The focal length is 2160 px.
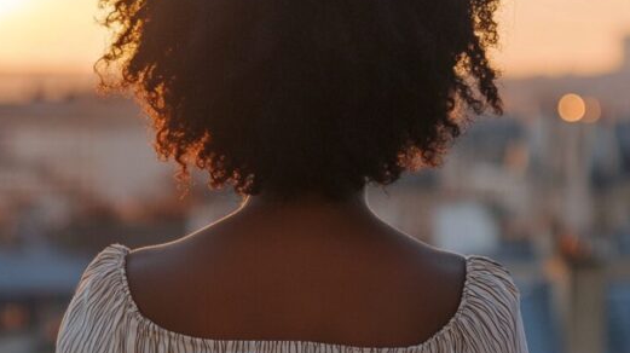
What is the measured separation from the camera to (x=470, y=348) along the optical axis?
252 centimetres

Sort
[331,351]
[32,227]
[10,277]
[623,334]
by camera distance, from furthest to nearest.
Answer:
[32,227]
[10,277]
[623,334]
[331,351]

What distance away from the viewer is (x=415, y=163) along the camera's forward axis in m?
2.66

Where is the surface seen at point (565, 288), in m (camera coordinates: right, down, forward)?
(2.11, 0.94, 18.27)

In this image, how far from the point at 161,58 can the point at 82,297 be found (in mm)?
302

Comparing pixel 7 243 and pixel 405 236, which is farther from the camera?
pixel 7 243

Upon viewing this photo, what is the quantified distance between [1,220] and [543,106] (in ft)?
106

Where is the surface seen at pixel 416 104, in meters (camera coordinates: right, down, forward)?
(0.12, -0.09, 2.56)

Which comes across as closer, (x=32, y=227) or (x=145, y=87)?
(x=145, y=87)

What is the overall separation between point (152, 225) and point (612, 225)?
59.7 ft

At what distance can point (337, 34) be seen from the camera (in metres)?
2.49

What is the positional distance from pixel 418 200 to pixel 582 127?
161 inches

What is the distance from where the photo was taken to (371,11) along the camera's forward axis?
2502 millimetres

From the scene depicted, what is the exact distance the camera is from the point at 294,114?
8.28ft

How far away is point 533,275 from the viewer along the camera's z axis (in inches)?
1053

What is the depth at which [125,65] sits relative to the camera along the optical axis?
2610mm

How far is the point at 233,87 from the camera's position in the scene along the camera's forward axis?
2.53 meters

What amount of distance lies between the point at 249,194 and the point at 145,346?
232mm

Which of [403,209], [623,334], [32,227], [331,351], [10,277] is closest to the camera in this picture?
[331,351]

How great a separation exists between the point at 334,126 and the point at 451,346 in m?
0.29

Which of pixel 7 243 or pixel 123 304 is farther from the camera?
pixel 7 243

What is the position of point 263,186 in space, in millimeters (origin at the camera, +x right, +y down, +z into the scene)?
(-62, 12, 2588)

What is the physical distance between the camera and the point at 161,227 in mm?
24647
